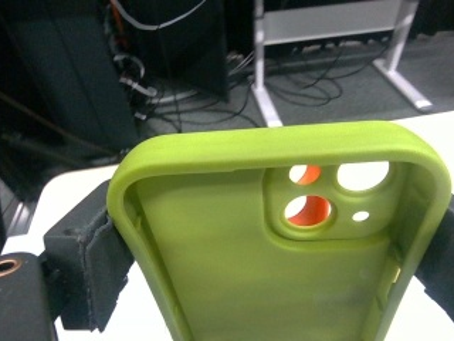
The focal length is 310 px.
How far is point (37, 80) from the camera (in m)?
1.02
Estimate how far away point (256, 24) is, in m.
1.42
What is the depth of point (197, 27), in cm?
120.7
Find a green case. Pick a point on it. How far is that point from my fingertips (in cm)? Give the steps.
Where the fingertips would meet: at (264, 191), depth ≈ 11.4 cm
Green case: at (261, 273), depth ≈ 9.1 cm
Ahead = object depth - fingertip depth = 9.1 - 11.4 = -2.3 cm
Right of the fingertips ≈ -0.3 cm
Down from the fingertips ≈ 2.3 cm
Distance = √(ahead² + right² + down²) = √((-2.3)² + (-0.3)² + 2.3²) = 3.3 cm
